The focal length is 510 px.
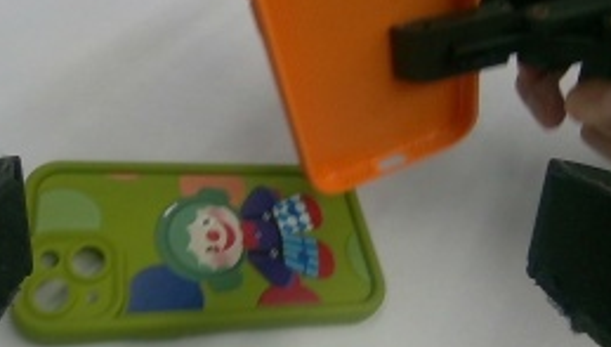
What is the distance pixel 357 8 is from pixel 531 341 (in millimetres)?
178

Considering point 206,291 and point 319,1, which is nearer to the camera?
point 319,1

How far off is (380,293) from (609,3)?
0.135 m

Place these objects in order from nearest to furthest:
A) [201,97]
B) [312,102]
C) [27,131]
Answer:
[312,102] → [27,131] → [201,97]

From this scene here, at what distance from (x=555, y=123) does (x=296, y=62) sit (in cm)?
11.8

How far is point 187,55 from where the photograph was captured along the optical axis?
0.292 metres

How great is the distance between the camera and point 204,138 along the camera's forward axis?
260mm

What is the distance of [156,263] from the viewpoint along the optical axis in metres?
0.202

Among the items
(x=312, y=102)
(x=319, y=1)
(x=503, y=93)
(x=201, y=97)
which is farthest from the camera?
(x=503, y=93)

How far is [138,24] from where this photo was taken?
0.293 meters

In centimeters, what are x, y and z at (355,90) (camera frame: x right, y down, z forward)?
(1.8, -3.1, 19.7)

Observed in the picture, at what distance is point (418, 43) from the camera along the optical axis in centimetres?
18.3

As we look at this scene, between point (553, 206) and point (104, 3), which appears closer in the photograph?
point (553, 206)

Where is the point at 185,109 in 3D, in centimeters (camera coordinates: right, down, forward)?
(-6.4, -3.4, 26.7)

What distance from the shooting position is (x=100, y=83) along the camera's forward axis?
258 mm

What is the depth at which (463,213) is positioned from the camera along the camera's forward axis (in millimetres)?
290

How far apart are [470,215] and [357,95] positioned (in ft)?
0.408

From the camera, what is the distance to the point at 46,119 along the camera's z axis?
0.768ft

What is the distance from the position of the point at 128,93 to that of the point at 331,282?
0.464 feet

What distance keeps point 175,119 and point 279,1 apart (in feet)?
0.395

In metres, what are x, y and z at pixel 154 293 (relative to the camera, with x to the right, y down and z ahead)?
(-0.058, 0.046, 0.194)

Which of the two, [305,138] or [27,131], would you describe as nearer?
[305,138]

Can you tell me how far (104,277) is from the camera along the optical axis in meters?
0.190
